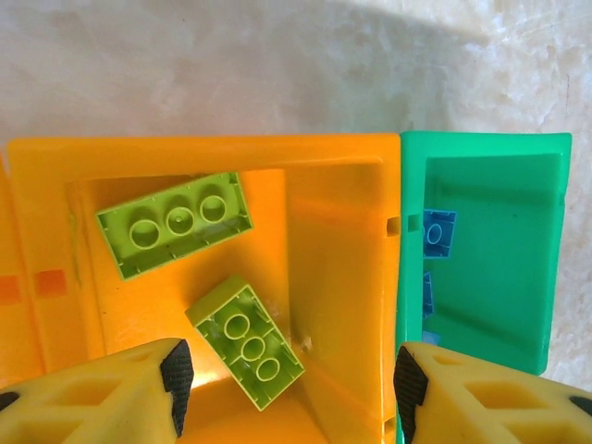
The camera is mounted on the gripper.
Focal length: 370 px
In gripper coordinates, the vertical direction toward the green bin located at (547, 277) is down.
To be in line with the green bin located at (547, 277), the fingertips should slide 143 mm right.
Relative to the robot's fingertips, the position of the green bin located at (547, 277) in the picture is higher.
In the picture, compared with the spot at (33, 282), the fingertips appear lower.
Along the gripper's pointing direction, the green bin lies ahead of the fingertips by 100 mm.
